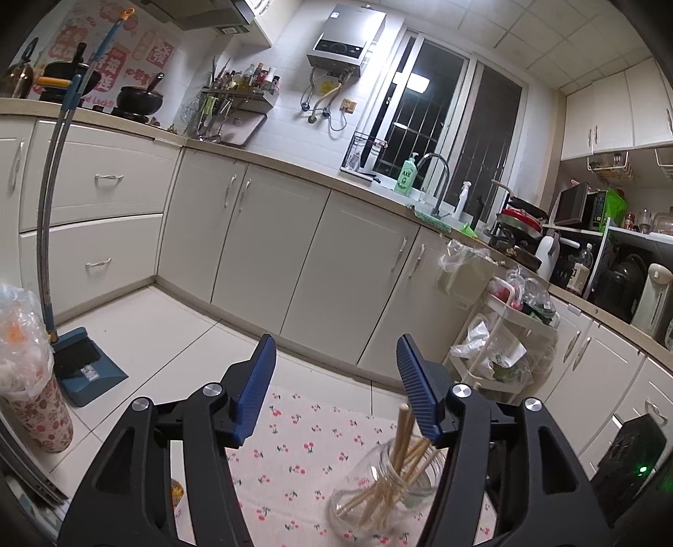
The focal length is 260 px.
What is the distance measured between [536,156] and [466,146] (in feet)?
1.807

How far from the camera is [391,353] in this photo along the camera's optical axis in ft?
3.582

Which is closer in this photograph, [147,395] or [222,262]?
[147,395]

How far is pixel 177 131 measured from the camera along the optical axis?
1.296 meters

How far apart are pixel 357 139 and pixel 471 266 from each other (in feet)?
3.532

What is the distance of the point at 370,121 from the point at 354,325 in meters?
1.262

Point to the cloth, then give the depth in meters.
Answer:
(303, 442), 0.276 meters

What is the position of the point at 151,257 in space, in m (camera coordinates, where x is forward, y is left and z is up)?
(1.058, 0.915, 0.082)

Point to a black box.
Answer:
[631, 455]

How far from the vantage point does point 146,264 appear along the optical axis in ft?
3.415

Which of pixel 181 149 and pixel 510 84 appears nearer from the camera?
pixel 181 149

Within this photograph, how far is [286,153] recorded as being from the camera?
145.1cm

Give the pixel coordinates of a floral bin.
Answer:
[38,404]

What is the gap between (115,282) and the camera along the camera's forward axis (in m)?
0.845

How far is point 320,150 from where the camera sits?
1.441m

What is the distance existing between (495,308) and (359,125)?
1.287 m

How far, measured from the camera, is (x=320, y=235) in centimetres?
101.0

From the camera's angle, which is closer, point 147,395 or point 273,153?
point 147,395

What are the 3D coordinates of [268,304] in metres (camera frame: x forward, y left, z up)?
(1.110, 0.290, -0.134)

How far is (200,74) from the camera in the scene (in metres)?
1.204
